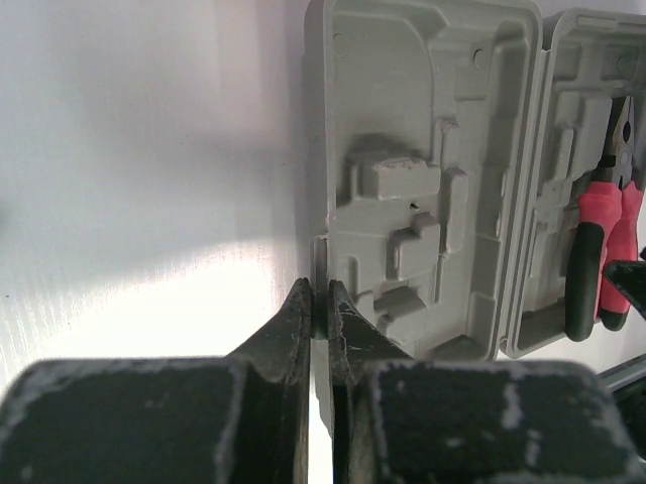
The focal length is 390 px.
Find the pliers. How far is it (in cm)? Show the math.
Pixel: (611, 202)
Edge pixels: (591, 334), (629, 97)
Size in the image = sqrt((629 - 591)^2 + (334 - 97)^2) = 240 px
Real size: about 15.3 cm
Distance from the camera = focal length * real size / size in the image = 390 * 15.3 / 240 = 24.9 cm
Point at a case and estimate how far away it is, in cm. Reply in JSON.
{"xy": [458, 115], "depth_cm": 19.1}
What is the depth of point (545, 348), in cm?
31.7
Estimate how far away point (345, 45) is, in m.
0.153
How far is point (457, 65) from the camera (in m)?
0.182
